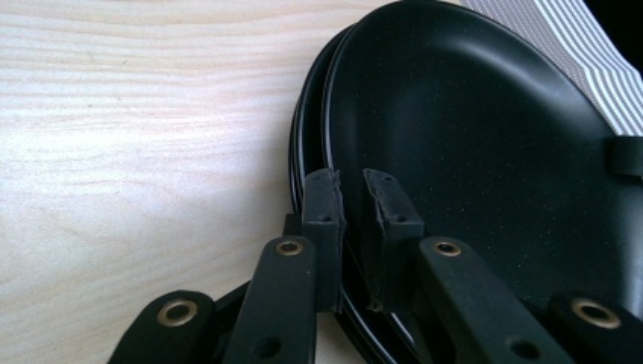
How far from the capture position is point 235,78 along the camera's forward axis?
0.564ft

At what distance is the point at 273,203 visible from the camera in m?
0.15

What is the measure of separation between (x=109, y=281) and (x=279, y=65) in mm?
134

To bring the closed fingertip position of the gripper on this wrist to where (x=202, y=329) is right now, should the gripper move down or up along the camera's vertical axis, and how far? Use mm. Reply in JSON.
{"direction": "down", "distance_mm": 17}

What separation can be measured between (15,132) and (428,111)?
0.616 feet

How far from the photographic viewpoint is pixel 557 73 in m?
0.21

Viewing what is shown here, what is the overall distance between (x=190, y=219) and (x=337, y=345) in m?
0.08

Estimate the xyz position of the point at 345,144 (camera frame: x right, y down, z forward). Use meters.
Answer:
(0.010, -0.016, 0.142)

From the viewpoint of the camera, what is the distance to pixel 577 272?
0.600 ft

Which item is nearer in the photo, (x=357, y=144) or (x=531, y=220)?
(x=357, y=144)

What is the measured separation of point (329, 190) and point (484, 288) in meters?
0.05

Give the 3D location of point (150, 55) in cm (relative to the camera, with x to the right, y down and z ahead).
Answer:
(-8.2, -6.1, 15.6)

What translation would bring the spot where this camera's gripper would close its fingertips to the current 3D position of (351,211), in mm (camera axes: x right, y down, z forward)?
(1, 3, 2)

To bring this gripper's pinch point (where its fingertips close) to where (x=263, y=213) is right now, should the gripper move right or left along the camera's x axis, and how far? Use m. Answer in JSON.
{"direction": "left", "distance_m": 0.036}

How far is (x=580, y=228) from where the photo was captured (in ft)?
0.63

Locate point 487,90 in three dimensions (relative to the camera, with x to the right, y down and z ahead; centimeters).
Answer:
(10.5, -5.8, 20.7)

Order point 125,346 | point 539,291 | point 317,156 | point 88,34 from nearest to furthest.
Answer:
1. point 125,346
2. point 317,156
3. point 88,34
4. point 539,291

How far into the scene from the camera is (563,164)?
0.21 metres

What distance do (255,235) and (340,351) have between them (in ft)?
0.20

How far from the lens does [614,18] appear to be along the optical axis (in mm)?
472

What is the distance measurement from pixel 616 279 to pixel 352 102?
0.582 ft

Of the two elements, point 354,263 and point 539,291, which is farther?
point 539,291

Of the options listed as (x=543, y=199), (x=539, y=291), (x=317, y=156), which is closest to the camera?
(x=317, y=156)

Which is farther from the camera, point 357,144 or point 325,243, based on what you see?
point 357,144

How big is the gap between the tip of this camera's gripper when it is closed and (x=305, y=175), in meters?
0.02

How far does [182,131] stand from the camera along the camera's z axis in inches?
5.87

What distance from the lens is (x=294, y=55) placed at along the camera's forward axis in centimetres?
19.6
